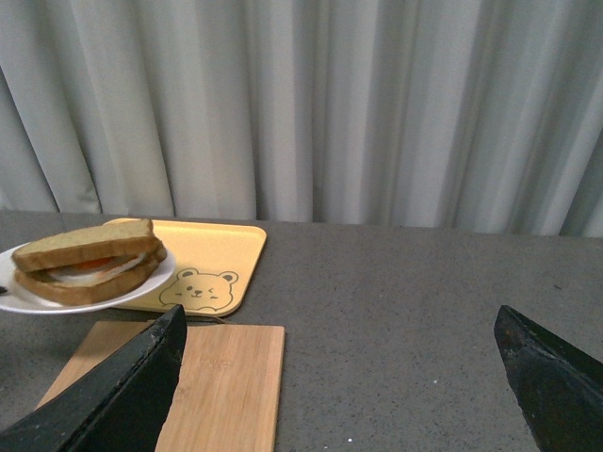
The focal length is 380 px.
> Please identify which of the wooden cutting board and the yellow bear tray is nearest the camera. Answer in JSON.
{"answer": "wooden cutting board"}
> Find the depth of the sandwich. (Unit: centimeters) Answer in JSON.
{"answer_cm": 41.4}
